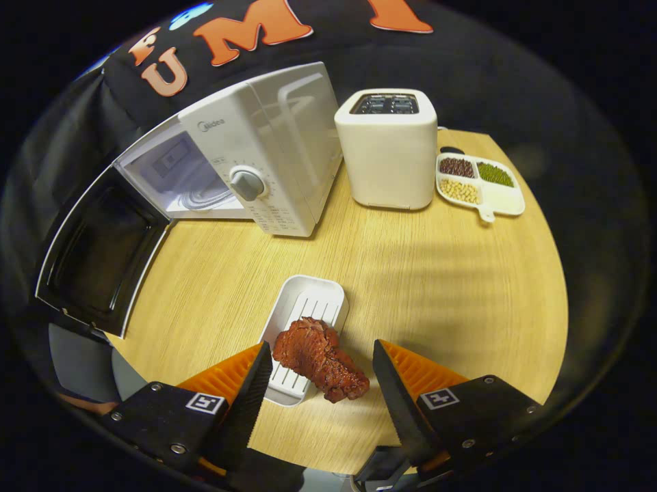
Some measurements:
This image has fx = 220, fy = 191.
[request] Along the viewing direction, how far away is the worktop seen at (421, 273) in millimetres? Tell me briefly.
[reply] 261mm.
[request] Along the viewing direction, how far away is the grey dial seen at (247, 184) in millimetres? Tell me briefly.
[reply] 225mm.
[request] Along the viewing direction, how far away is the small white ribbed tray seen at (311, 301) in millimetres? Tell me briefly.
[reply] 256mm.
[request] Along the viewing direction, how far away is the white toaster seen at (387, 147) in millimetres? Tell me briefly.
[reply] 233mm.
[request] Along the viewing direction, how far away is the white microwave seen at (263, 156) in millimetres? Tell me briefly.
[reply] 196mm.
[request] Along the viewing direction, how far away is the white divided dish seen at (479, 183) in millimetres? Tell me briefly.
[reply] 311mm.
[request] Roughly how far is the white microwave seen at (263, 156) from the worktop seen at (421, 273) in the actual scene in millimetres? Tell me briefly.
[reply] 235mm or so.
[request] Can you tell me which is farther away, the spot at pixel (335, 167) or the spot at pixel (373, 116)? Tell me briefly.
[reply] The spot at pixel (335, 167) is further.
